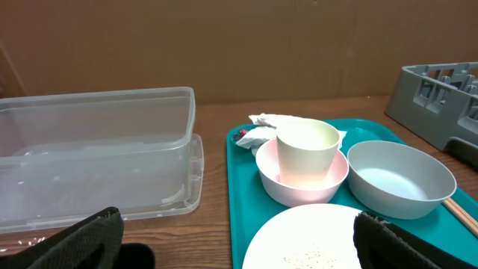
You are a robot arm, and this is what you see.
To bring the tool in line with the white cup located at (308,137), nudge it right.
Compared with the fingertips, the bowl located at (402,182) sits off to the side by 9.1 inches to the right.
Projected onto the approach axis, the distance from the fingertips to the white cup located at (308,137) comes to 8.7 inches.
